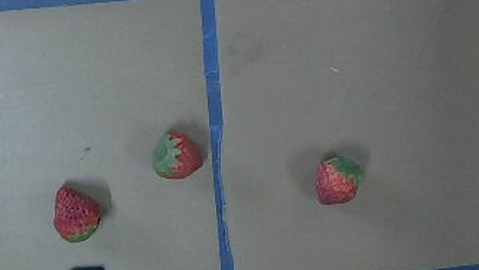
the red strawberry @ column 78, row 215 width (real) ... 30 millimeters
the red strawberry @ column 78, row 215 z distance from camera ... 456 millimeters
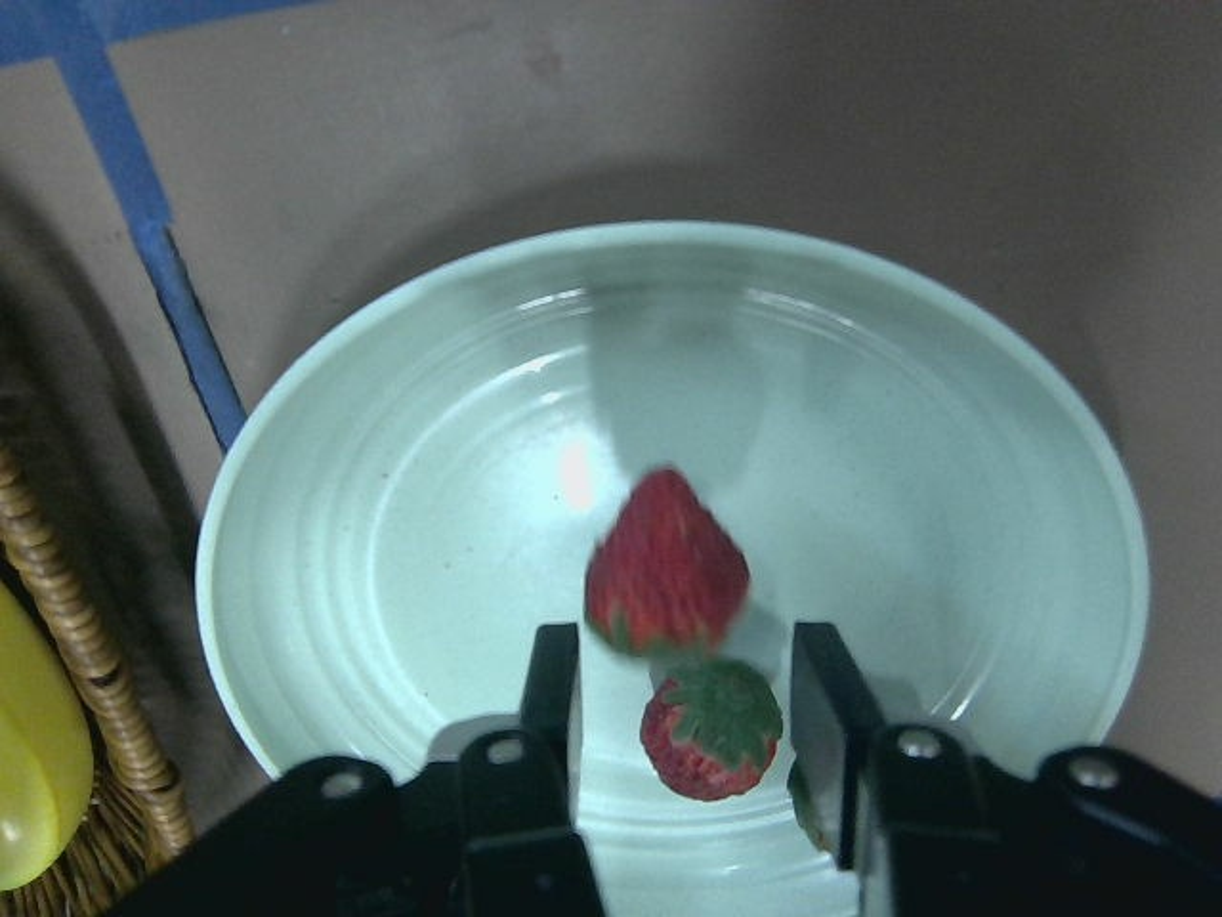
the red strawberry @ column 669, row 577 z distance from camera ... 170 millimeters
